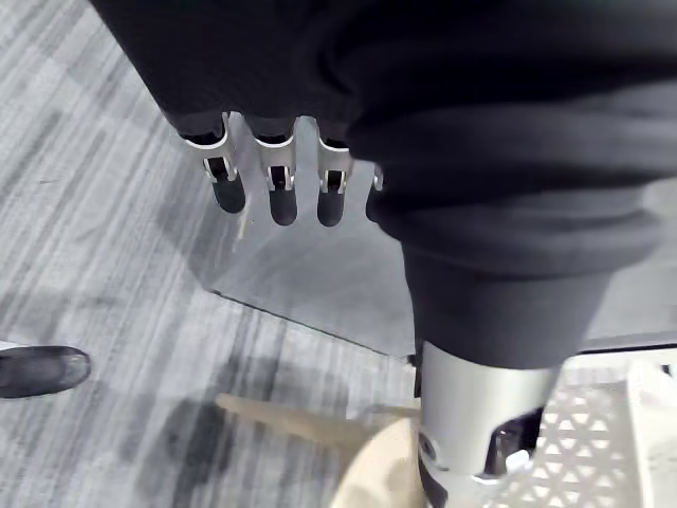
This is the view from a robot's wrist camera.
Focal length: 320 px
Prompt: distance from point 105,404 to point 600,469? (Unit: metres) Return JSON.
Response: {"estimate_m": 0.633}

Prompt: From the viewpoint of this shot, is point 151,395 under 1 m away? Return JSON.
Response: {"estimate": true}

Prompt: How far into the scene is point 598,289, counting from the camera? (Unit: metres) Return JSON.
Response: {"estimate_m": 0.065}

